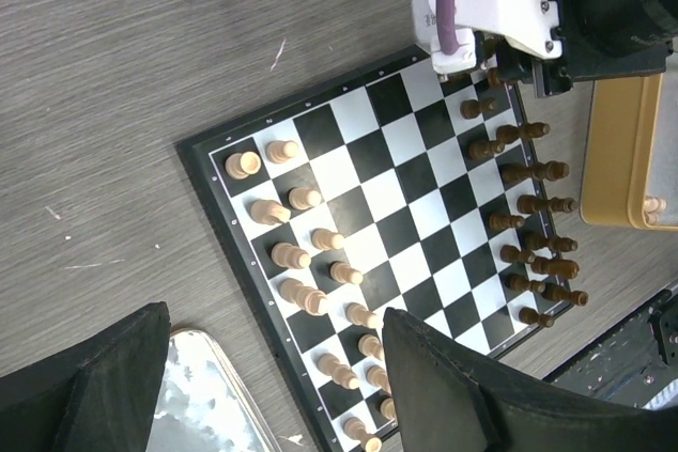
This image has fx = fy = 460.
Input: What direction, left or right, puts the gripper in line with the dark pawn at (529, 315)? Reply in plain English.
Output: I'd say right.
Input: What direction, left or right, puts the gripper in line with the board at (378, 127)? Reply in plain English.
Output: I'd say right.
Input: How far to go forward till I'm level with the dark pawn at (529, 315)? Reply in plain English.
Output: 14.2 centimeters in the pointing direction.
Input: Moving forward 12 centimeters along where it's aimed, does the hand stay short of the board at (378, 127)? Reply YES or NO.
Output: YES
